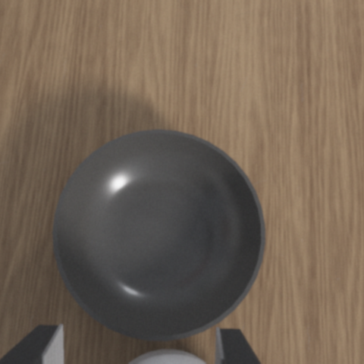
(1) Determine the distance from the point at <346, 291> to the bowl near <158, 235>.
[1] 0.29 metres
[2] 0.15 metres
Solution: 2
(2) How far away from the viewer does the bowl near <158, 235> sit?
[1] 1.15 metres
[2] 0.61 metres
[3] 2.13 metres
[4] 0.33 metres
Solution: 4
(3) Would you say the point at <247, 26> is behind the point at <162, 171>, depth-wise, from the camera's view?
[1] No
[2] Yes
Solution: 2
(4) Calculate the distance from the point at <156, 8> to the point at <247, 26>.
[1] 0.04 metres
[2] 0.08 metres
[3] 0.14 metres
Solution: 2
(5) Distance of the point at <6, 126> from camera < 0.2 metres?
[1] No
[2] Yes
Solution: 1
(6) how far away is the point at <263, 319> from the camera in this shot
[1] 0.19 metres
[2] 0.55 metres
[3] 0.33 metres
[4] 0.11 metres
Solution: 3
